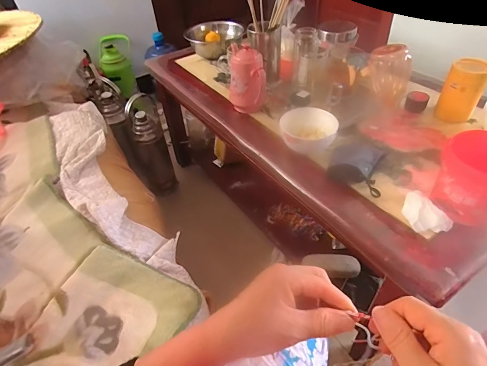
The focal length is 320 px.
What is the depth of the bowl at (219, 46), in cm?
121.1
